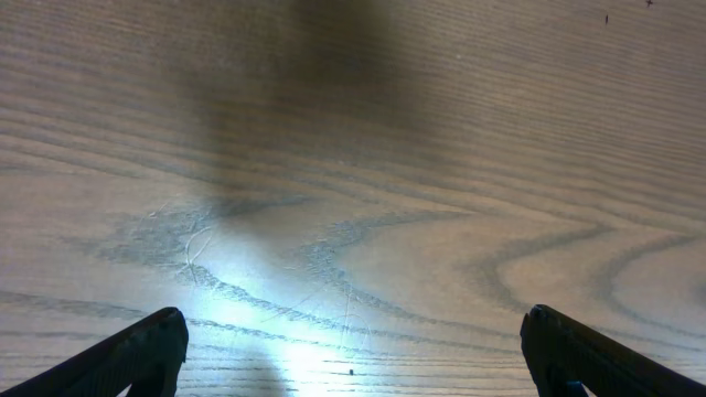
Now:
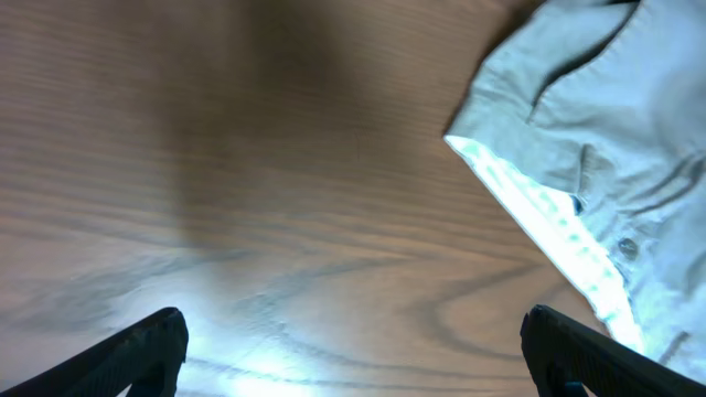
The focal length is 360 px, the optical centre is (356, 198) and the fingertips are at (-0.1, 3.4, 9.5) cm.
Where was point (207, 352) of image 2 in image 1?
[269, 293]
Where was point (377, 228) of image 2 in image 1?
[438, 181]
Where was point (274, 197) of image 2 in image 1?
[334, 145]
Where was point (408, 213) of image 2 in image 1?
[471, 166]
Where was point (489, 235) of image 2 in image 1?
[557, 194]
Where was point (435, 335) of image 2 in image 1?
[495, 295]
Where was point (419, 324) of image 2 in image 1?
[479, 282]
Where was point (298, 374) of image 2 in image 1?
[356, 322]
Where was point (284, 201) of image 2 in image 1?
[343, 148]
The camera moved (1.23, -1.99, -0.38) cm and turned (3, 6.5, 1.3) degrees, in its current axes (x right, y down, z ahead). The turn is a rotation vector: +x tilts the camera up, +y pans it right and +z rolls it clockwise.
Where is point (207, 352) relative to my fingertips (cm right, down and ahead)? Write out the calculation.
Match in image 1: (269, 293)
Lens distortion: small
Without the rotation = (269, 293) rotated by (-3, -6.5, -1.3) degrees = (225, 320)
Disparity in y = 320 - 352 = -32 px
Pixels from centre = 320 - 198 = 122 px
Depth = (focal length × move down - pixels from centre × move ahead) / disparity = (360 × (-1.99) - 122 × (-0.38)) / (-32) = (-716.4 - (-46.36)) / (-32) = -670.04 / (-32) = 20.9 cm
Right of the camera = (x - centre x) × depth / focal length = (207 - 356) × 20.9 / 360 = -8.7 cm
Down from the camera = (y - centre y) × depth / focal length = (352 - 198) × 20.9 / 360 = 8.9 cm
Offset = (right, down, depth) - fingertips = (-8.7, 8.9, 20.9) - (-0.1, 3.4, 9.5) = (-8.6, 5.5, 11.4) cm
If I closed now, would that point be between the fingertips? no
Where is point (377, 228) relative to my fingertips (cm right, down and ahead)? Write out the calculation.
Match in image 1: (438, 181)
Lens distortion: small
Without the rotation = (438, 181) rotated by (-3, -6.5, -1.3) degrees = (396, 199)
Disparity in y = 199 - 228 = -29 px
Pixels from centre = 199 - 198 = 1 px
Depth = (focal length × move down - pixels from centre × move ahead) / disparity = (360 × (-1.99) - 1 × (-0.38)) / (-29) = (-716.4 - (-0.38)) / (-29) = -716.02 / (-29) = 24.7 cm
Right of the camera = (x - centre x) × depth / focal length = (377 - 356) × 24.7 / 360 = 1.4 cm
Down from the camera = (y - centre y) × depth / focal length = (228 - 198) × 24.7 / 360 = 2.1 cm
Offset = (right, down, depth) - fingertips = (1.4, 2.1, 24.7) - (-0.1, 3.4, 9.5) = (1.5, -1.3, 15.2) cm
If I closed now, would that point be between the fingertips? no
